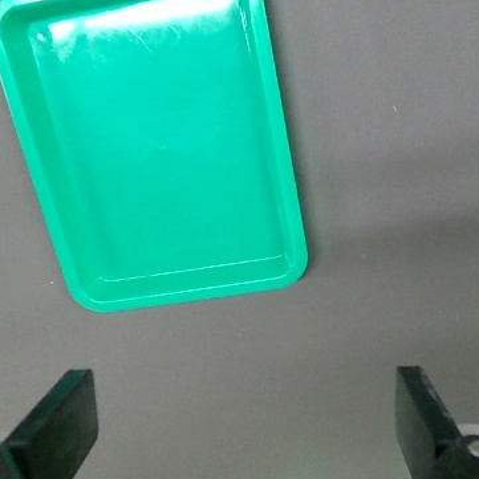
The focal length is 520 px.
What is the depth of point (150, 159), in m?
0.543
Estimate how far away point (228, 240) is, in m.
0.564
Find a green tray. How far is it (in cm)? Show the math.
Pixel: (138, 72)
Endpoints: (26, 161), (283, 113)
Apparent span = sqrt((283 - 26)**2 + (161 - 113)**2) = 261 px
True span ~ 26.5 cm
Depth = focal length * true span / apparent span = 520 * 26.5 / 261 = 52.8 cm
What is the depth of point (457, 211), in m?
0.541
